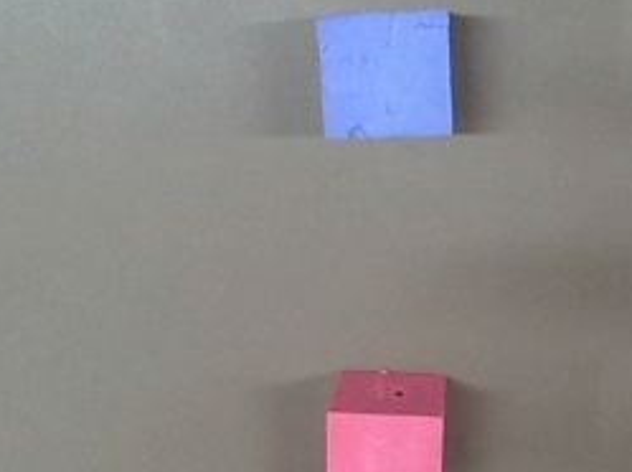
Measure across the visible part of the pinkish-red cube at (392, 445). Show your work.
True size ≈ 5.9 cm
Endpoints: (328, 445), (442, 445)
Size in pixels = 442 - 328 = 114 px
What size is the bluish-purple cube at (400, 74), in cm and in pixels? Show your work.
True size ≈ 6.0 cm
Endpoints: (324, 76), (451, 73)
Size in pixels = sqrt((451 - 324)^2 + (76 - 73)^2) = 127 px
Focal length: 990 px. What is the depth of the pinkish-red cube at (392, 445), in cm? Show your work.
Distance = focal length * true size / size in pixels = 990 * 5.9 / 114 = 51.2 cm
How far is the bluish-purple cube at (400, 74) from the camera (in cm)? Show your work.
Distance = focal length * true size / size in pixels = 990 * 6.0 / 127 = 46.8 cm
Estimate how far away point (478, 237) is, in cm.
54.2
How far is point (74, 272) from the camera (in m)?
0.56
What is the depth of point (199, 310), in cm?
55.8
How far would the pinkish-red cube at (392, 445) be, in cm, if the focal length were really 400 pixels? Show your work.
Distance = focal length * true size / size in pixels = 400 * 5.9 / 114 = 20.7 cm
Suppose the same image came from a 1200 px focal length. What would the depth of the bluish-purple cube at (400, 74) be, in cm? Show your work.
Distance = focal length * true size / size in pixels = 1200 * 6.0 / 127 = 56.7 cm
